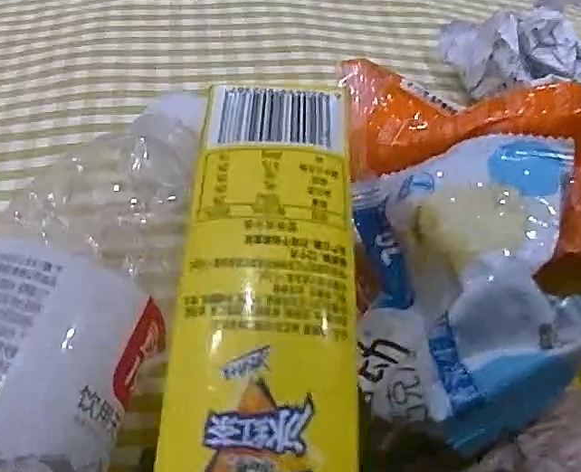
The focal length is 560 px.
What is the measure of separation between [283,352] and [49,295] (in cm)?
4.9

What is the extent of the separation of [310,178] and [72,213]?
2.19 inches

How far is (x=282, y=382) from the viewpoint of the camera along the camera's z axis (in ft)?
0.316

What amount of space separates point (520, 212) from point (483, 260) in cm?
3.1

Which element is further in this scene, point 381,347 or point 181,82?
point 181,82

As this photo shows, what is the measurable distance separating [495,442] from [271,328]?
0.171 ft

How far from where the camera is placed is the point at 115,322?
10.5cm

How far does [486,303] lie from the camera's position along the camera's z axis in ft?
0.340

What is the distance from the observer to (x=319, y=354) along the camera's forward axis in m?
0.100

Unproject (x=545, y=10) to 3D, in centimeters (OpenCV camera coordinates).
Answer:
(11.0, -10.1, 21.1)

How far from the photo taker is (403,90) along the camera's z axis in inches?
7.30

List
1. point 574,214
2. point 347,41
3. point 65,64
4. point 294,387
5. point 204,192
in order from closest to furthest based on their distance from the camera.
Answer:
point 294,387 → point 204,192 → point 574,214 → point 65,64 → point 347,41

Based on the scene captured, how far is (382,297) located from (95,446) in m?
0.069

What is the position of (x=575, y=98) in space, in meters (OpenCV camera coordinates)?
(0.084, -0.044, 0.147)

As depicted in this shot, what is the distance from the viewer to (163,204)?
0.129 meters

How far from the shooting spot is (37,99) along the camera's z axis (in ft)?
0.722

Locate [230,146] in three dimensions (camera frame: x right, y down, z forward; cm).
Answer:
(-1.3, -2.1, 12.6)

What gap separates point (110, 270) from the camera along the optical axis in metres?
0.111

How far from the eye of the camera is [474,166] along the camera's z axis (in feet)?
0.474

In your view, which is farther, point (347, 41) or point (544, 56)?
point (347, 41)

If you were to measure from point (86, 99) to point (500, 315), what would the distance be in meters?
0.188

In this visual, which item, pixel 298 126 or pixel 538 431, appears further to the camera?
pixel 298 126

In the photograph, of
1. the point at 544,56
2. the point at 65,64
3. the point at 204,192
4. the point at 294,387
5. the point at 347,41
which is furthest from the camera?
the point at 347,41
